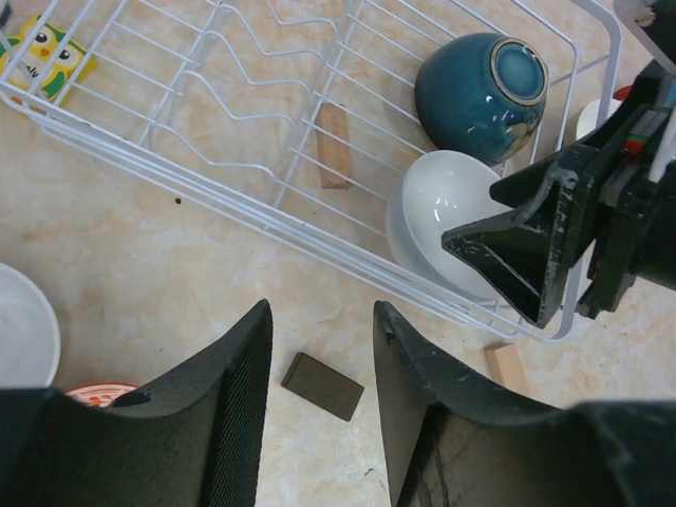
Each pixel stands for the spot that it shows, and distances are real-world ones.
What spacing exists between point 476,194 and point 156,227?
0.246 m

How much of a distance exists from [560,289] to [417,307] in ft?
0.590

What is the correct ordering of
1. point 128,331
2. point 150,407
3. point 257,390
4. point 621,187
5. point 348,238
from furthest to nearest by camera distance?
point 348,238 > point 128,331 > point 621,187 > point 257,390 > point 150,407

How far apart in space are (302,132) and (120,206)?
16.5cm

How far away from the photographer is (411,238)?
1.086 feet

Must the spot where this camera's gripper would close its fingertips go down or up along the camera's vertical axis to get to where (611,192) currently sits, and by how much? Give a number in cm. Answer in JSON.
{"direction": "up", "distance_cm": 4.3}

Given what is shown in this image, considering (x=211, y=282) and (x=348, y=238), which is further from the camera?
(x=348, y=238)

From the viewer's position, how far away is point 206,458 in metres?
0.065

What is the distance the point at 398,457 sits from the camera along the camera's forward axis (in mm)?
96

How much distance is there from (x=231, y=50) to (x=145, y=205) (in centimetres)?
15.9

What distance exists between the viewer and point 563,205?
186 mm

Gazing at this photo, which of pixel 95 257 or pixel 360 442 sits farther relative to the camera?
pixel 360 442

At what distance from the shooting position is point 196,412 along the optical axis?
64mm

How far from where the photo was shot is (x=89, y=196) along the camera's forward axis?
332mm

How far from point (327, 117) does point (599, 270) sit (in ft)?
0.867

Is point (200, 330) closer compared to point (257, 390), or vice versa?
point (257, 390)

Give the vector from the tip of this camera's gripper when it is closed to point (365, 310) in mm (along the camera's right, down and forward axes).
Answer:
(28, 29, 244)

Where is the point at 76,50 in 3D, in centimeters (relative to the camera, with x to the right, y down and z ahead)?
(-19.7, -15.3, 33.3)

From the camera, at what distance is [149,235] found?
1.121 ft

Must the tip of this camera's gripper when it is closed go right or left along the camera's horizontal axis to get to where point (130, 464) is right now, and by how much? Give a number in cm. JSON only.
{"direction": "left", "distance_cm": 1.7}

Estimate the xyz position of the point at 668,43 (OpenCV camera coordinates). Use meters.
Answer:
(0.110, -0.070, 0.155)

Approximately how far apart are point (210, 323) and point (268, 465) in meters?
0.115

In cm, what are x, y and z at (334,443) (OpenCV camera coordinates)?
(-0.3, 15.0, 36.0)

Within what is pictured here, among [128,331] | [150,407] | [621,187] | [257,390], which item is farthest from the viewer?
[128,331]

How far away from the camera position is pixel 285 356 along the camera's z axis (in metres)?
0.361

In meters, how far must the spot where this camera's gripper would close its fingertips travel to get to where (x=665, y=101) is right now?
0.187

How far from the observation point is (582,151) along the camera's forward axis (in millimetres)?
184
